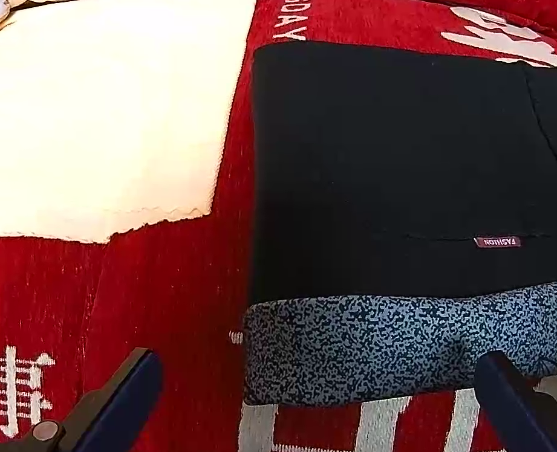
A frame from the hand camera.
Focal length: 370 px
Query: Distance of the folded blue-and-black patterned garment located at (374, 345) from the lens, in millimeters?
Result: 119 millimeters
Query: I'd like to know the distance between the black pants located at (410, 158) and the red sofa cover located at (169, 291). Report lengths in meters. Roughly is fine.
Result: 0.15 meters
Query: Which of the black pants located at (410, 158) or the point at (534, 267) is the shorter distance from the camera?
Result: The point at (534, 267)
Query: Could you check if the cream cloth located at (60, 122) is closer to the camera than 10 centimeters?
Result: No
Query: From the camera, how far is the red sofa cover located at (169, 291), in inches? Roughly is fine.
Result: 8 inches
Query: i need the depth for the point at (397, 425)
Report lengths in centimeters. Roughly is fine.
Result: 17 centimeters
